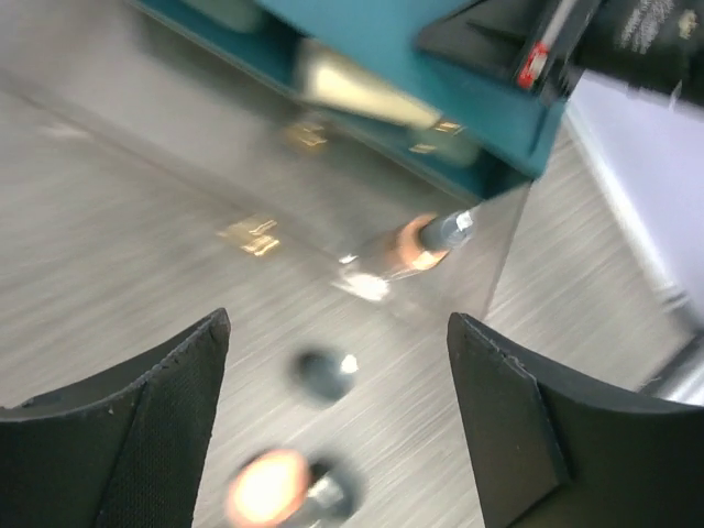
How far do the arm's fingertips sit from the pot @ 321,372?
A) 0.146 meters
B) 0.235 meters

B

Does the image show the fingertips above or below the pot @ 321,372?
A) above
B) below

A

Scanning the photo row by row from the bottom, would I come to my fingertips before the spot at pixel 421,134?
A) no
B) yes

B

